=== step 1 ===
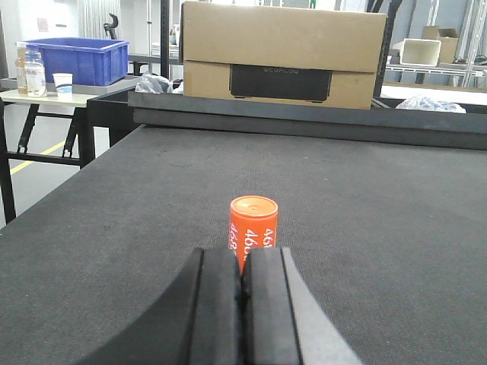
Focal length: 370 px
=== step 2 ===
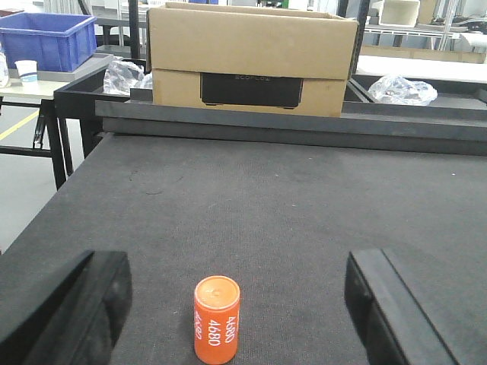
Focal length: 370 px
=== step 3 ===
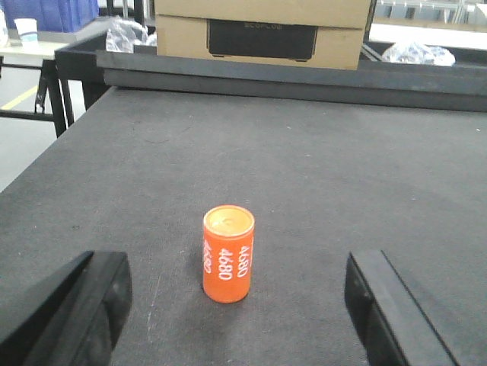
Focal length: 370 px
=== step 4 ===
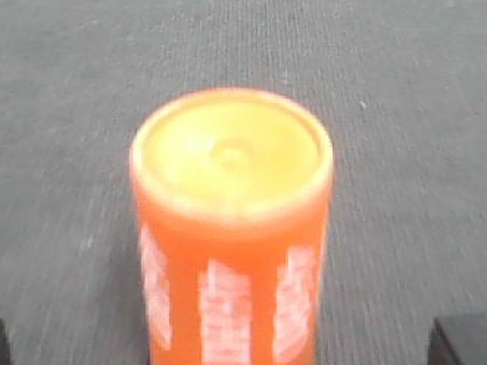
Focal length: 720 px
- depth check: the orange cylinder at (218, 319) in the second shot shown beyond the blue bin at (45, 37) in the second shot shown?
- No
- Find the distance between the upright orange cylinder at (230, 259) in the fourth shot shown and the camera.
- 14.8 cm
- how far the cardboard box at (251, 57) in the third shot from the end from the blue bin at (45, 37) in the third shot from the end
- 87.9 cm
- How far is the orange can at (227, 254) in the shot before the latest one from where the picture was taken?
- 32.4 cm
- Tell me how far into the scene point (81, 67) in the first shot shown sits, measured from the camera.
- 143.7 cm
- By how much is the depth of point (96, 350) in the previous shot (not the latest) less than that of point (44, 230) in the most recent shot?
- 15.7 cm
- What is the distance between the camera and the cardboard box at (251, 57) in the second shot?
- 84.1 cm
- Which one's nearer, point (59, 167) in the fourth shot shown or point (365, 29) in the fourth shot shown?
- Point (59, 167) in the fourth shot shown
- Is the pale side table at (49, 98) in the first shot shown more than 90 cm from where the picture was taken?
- Yes
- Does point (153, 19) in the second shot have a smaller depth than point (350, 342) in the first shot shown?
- No
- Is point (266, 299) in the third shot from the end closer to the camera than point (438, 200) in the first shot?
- Yes
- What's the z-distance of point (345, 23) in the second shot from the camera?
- 82.5 cm
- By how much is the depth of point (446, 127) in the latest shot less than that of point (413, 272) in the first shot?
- 10.9 cm
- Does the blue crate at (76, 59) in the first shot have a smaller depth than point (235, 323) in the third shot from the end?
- No
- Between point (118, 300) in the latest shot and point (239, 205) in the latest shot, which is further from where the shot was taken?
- Point (118, 300) in the latest shot
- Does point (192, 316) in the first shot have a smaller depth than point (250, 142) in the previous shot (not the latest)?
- Yes
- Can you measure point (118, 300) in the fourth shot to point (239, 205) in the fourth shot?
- 8.8 cm
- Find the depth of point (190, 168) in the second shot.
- 77.1 cm
